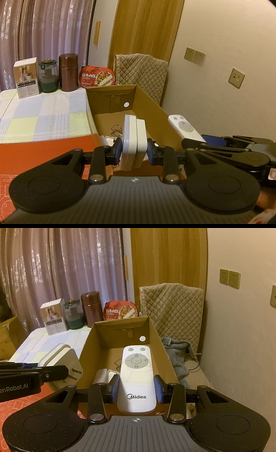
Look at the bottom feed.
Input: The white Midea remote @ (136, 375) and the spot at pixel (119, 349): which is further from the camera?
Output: the spot at pixel (119, 349)
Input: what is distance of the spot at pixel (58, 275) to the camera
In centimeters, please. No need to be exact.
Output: 129 centimeters
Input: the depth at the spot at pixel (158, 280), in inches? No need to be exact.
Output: 30 inches
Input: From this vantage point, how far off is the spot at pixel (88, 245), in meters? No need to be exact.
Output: 1.22 meters
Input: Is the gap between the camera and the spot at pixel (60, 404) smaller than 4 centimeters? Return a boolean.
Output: false
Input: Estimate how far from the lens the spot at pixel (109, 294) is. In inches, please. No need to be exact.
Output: 62 inches
